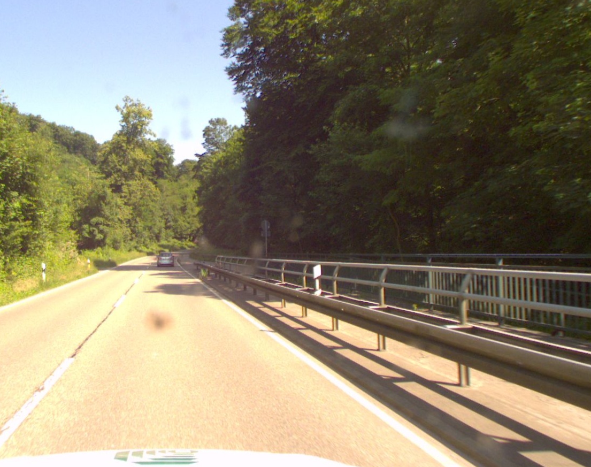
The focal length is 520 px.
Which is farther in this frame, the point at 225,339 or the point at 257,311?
the point at 257,311

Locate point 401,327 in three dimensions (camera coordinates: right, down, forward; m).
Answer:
(1.13, 1.08, 6.57)

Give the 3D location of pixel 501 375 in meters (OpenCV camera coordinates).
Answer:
(1.56, 1.15, 4.81)

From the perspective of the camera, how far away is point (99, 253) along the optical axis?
57.9 m

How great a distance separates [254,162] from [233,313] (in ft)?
114

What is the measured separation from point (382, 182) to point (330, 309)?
17289 mm

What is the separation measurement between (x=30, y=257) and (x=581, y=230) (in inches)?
903

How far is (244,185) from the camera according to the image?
4769 cm

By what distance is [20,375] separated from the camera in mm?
5887

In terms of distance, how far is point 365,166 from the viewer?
73.5 ft

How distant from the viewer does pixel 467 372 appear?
238 inches

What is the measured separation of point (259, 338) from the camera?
30.8ft

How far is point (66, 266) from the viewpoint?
3292 centimetres

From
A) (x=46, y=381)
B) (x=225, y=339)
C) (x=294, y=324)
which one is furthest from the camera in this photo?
(x=294, y=324)

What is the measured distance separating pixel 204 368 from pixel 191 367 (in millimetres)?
190

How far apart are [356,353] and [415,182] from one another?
18.6 m

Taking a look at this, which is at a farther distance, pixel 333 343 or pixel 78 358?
pixel 333 343

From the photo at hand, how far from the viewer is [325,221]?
36980 millimetres

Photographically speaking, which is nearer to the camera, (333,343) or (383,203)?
(333,343)

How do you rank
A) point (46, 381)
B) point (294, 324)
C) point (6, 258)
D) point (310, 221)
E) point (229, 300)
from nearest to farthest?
point (46, 381) < point (294, 324) < point (229, 300) < point (6, 258) < point (310, 221)

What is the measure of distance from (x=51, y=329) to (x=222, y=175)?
59050mm

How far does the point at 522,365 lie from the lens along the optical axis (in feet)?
15.2

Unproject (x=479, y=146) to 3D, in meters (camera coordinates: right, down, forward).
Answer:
(6.55, -3.23, 22.80)
